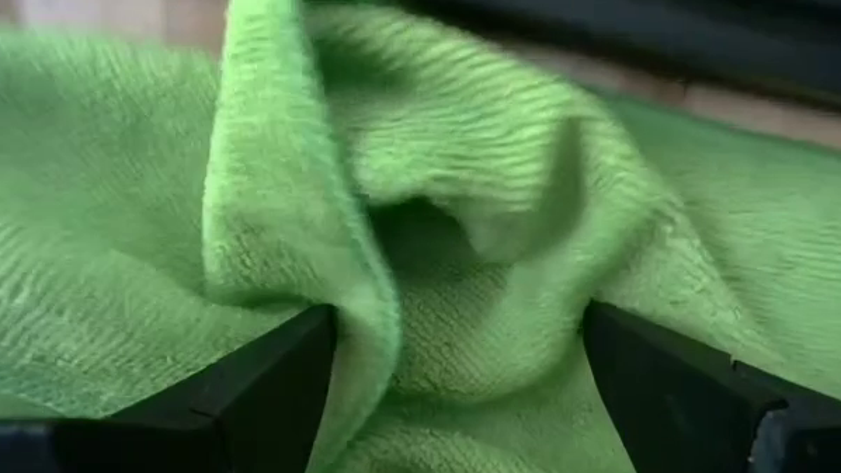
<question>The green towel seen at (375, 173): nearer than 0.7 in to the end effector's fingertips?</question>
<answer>no</answer>
